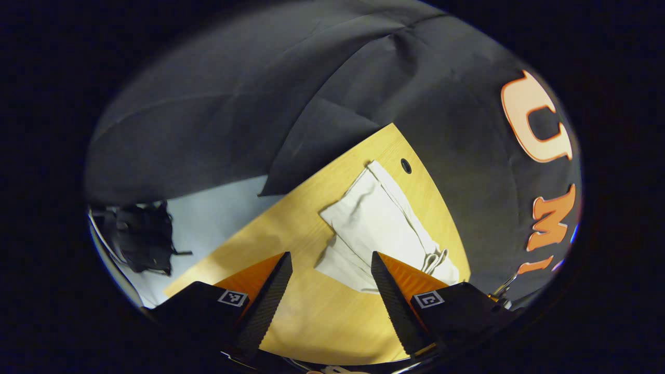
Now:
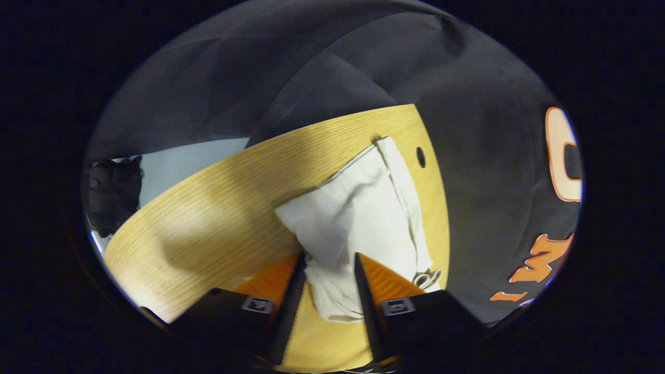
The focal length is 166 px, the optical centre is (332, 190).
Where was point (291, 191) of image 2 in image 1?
[326, 205]
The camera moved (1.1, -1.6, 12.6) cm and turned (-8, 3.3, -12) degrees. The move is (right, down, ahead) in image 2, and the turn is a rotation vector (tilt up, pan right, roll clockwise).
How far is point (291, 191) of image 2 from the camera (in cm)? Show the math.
In image 1: (326, 205)
Lens distortion: small
With the camera's turn undone = (326, 205) rotated by (8, -3.3, 12) degrees = (316, 179)
Disparity in x = 316 - 291 = 25 px
Pixels from centre = 316 - 332 = -16 px
Depth = (focal length · move right - pixels from centre · move ahead) / disparity = (166 · 1.1 - (-16) · 12.6) / 25 = (182.6 - (-201.6)) / 25 = 384.2 / 25 = 15.4 cm
